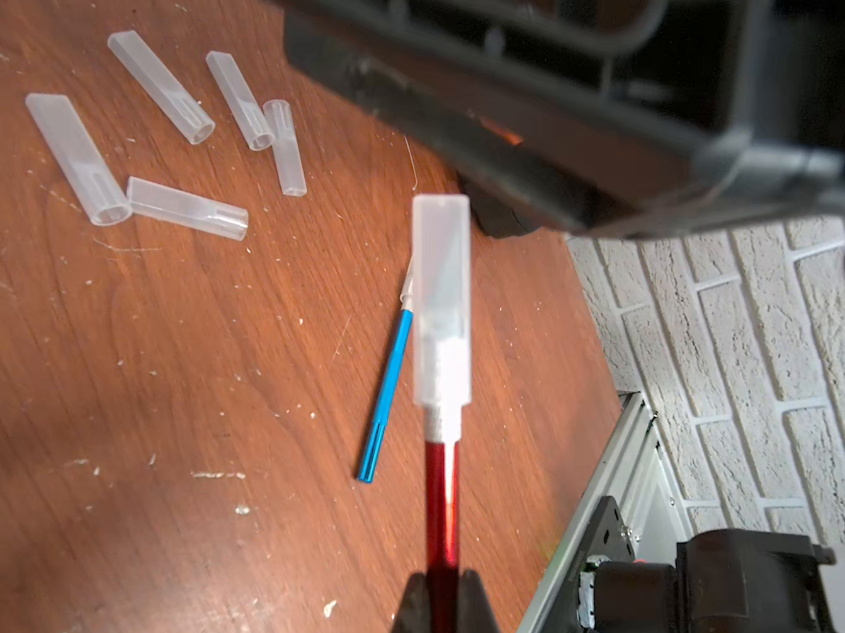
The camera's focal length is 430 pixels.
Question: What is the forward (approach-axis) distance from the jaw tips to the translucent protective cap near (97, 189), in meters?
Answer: 0.086

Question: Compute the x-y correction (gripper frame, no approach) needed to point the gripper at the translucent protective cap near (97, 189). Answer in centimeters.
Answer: left 11.6 / up 6.7

